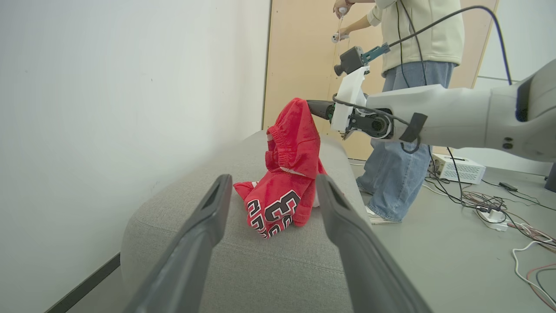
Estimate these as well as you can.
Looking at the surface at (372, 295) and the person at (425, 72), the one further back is the person at (425, 72).
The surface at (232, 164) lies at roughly 72.3 centimetres from the camera.
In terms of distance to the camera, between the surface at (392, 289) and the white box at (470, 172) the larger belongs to the white box at (470, 172).
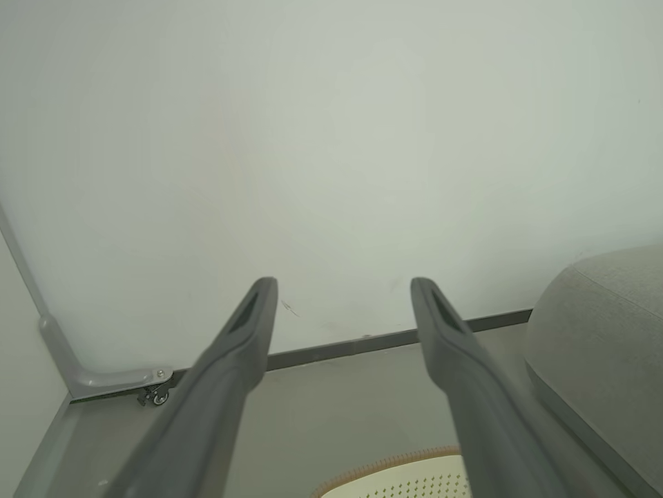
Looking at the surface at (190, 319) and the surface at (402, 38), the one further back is the surface at (190, 319).
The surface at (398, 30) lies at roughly 65.7 centimetres from the camera.
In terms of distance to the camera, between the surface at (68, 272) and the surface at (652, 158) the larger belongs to the surface at (652, 158).
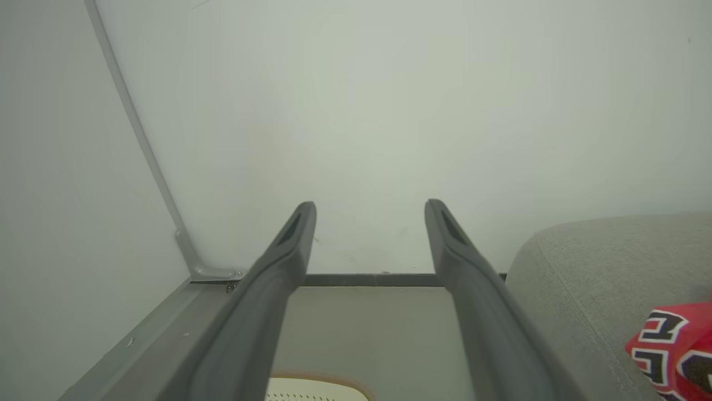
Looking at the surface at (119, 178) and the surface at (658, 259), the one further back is the surface at (119, 178).
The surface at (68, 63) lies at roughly 68.4 centimetres from the camera.
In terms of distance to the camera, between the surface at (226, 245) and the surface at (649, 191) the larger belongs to the surface at (226, 245).
